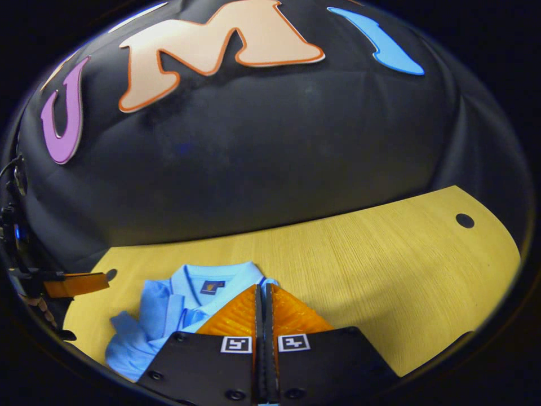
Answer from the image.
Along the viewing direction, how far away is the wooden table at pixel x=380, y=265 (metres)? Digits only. 0.211
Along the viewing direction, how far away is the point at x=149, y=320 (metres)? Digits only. 0.178
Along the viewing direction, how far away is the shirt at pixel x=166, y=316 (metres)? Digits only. 0.188
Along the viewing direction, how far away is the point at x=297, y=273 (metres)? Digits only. 0.243
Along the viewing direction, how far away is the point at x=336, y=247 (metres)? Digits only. 0.271
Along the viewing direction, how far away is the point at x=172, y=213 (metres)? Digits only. 0.318
